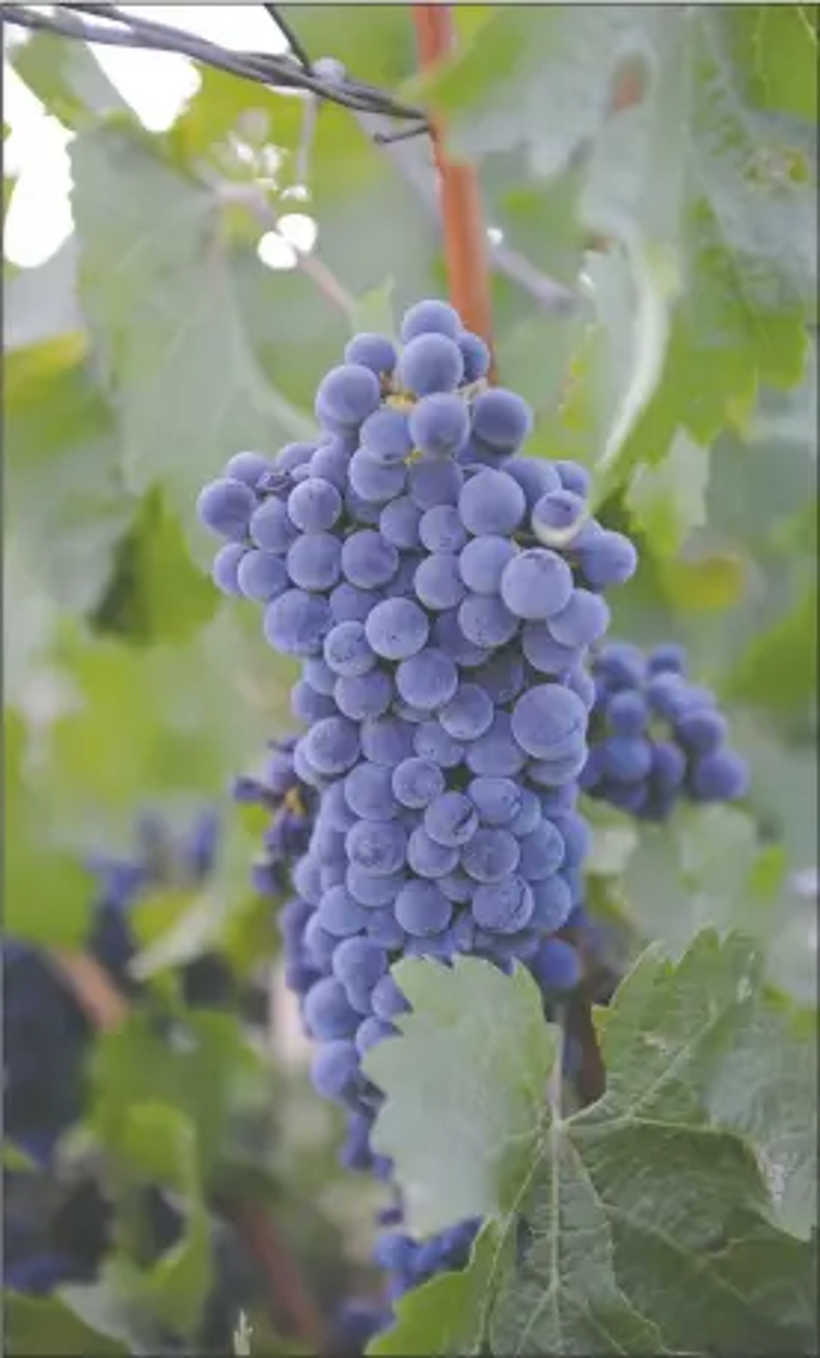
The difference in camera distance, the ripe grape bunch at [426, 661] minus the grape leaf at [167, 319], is -14.8 cm.
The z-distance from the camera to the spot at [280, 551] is 55.6 cm.
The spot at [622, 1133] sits 59.1 cm from the camera.
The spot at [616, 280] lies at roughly 59.5 cm from the camera.
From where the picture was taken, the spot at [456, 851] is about 56.5 cm away.
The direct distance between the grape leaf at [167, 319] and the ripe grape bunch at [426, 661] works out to 18.2 cm.
